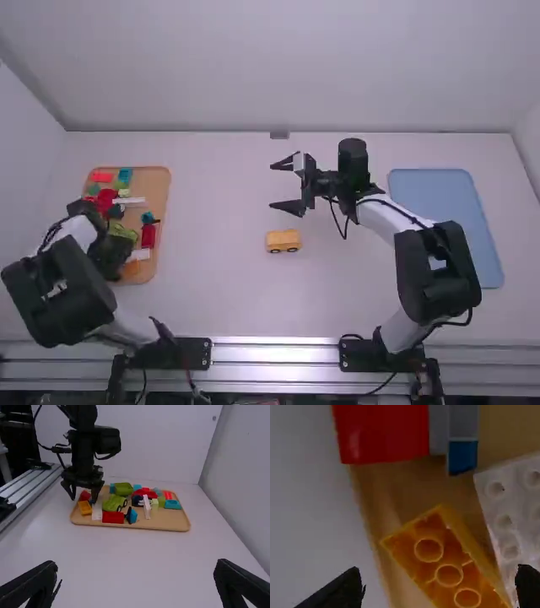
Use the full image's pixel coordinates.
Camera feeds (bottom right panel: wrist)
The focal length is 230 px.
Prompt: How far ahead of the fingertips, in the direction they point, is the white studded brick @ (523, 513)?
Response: 2.4 cm.

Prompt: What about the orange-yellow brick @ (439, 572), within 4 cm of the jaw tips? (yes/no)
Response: Yes.

